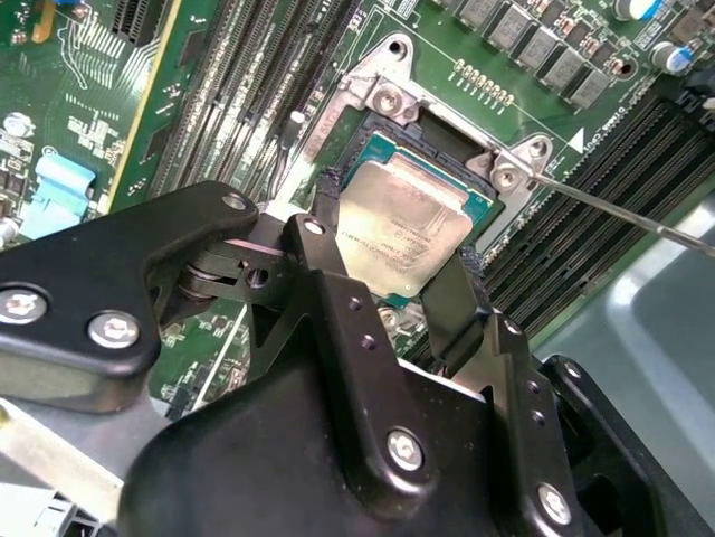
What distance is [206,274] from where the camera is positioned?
0.100m

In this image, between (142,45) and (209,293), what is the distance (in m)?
0.079

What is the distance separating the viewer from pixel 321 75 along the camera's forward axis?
13.2cm

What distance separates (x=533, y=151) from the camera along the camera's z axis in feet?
0.476

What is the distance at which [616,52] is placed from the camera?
12.8 cm

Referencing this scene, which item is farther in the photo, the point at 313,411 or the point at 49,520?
the point at 49,520

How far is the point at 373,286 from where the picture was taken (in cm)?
15.6

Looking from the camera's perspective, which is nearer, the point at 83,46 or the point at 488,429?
the point at 488,429

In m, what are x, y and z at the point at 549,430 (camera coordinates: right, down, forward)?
(0.036, 0.031, 0.083)

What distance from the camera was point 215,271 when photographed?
0.328ft

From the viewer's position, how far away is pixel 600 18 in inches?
4.86

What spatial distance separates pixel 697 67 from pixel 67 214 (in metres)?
0.207

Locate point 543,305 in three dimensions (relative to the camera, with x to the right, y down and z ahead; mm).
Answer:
(75, 16, 177)

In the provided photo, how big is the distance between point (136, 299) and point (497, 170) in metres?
0.115

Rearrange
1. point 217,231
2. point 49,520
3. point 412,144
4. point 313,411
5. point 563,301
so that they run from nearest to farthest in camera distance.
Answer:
point 313,411
point 217,231
point 412,144
point 563,301
point 49,520

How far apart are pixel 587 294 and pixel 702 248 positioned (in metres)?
0.088

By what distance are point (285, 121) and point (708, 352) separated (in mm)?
150

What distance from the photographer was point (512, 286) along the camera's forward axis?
0.173m

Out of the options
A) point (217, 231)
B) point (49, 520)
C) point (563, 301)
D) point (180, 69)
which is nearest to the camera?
point (217, 231)

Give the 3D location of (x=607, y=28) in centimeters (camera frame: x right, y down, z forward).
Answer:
(7.2, -6.8, 12.5)

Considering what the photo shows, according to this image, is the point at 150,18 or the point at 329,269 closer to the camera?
the point at 329,269

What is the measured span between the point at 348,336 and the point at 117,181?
8.3cm

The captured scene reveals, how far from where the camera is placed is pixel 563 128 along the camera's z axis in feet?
0.462
